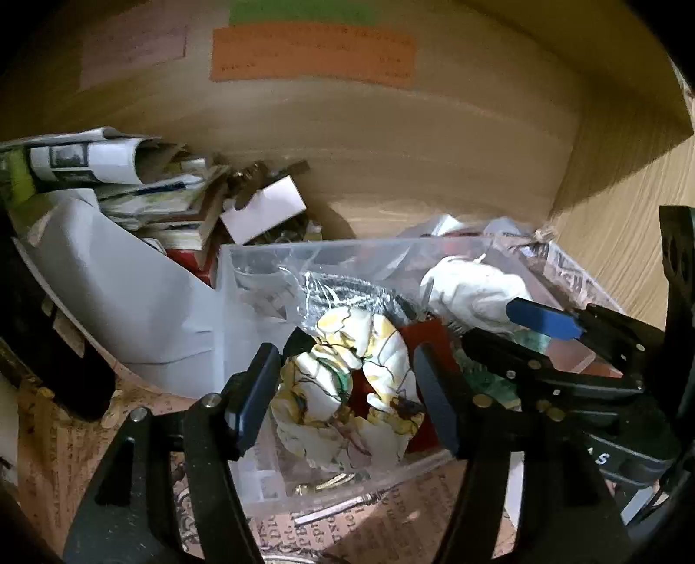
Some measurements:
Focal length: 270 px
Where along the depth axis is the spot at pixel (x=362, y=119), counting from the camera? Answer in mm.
244 millimeters
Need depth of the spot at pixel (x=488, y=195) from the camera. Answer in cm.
33.3 centimeters
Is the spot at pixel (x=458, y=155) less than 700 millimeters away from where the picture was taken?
yes
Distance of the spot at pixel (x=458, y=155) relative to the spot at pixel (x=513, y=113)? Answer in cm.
10.9 centimeters
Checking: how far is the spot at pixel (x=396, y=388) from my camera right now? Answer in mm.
126 millimeters
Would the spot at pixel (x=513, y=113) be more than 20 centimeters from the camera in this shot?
yes
